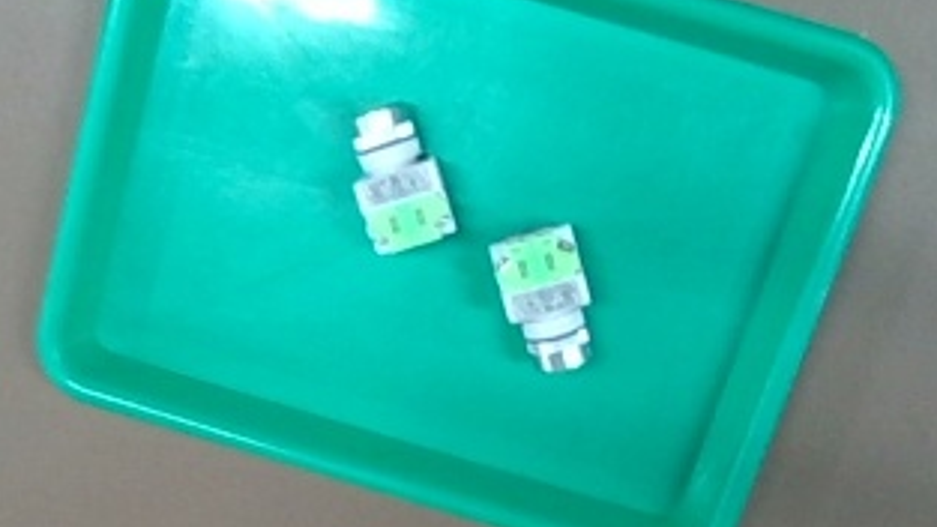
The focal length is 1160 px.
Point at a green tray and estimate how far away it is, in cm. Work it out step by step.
Location: (707, 133)
Endpoints: (87, 115), (816, 321)
Span in pixels = √((816 - 87)² + (321 - 115)²) = 758 px
True span ≈ 33.8 cm
Depth = focal length · true span / span in pixels = 1160 · 33.8 / 758 = 51.7 cm
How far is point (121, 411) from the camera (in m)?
0.557
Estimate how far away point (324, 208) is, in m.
0.547
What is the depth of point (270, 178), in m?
0.546
